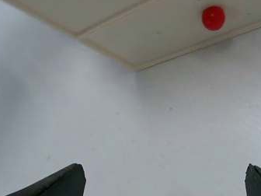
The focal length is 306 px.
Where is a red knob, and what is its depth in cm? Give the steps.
Position in the image: (213, 18)
Opposite edges: (214, 6), (214, 30)
Size in the image = 30 − 6 = 24 px
Real size ≈ 2.0 cm
Distance = focal length × real size / size in the image = 306 × 2.0 / 24 = 25.5 cm
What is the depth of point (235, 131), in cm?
25.8
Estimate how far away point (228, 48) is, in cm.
27.6
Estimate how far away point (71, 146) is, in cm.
36.7
